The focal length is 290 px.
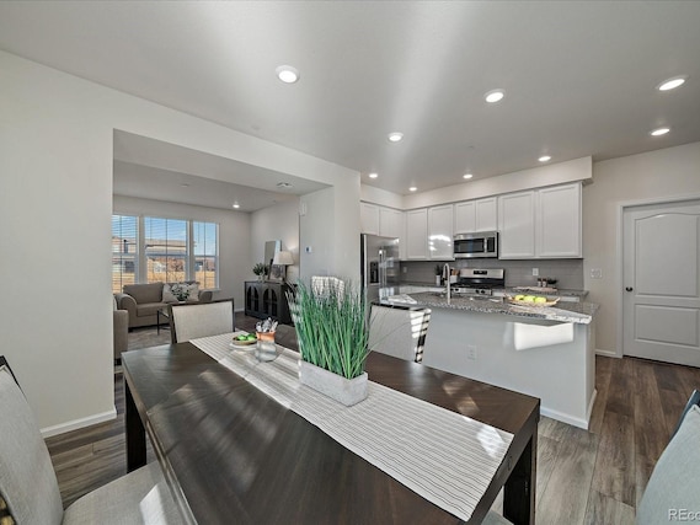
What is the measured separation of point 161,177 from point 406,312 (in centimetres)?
474

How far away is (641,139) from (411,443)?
14.1 ft

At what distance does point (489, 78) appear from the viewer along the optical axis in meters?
2.13

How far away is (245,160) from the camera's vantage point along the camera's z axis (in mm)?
3092

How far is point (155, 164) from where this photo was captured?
3.05 m

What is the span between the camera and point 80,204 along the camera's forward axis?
220cm

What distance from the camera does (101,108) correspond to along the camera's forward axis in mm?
2278

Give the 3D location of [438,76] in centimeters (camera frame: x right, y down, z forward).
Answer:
(65, -136, 213)

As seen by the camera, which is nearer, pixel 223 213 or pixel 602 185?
pixel 602 185

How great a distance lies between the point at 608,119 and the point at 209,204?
7.06 meters

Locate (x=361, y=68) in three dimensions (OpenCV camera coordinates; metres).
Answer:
(0.08, -1.37, 2.05)

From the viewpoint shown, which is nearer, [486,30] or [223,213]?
[486,30]

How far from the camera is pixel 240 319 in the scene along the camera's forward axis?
6.56 m

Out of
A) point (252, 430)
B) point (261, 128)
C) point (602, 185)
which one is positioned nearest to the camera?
point (252, 430)

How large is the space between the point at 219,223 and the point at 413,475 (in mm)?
7626

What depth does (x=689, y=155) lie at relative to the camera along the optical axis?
3290mm

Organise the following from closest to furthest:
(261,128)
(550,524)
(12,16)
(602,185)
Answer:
(550,524), (12,16), (261,128), (602,185)

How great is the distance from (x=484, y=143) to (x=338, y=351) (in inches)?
127

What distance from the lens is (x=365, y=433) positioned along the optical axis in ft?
2.70

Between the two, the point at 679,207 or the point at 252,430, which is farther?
the point at 679,207

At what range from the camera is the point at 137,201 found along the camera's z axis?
20.1 ft

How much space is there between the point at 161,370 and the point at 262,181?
286 centimetres

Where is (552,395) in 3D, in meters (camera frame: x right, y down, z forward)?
(1.59, 1.04, 2.26)
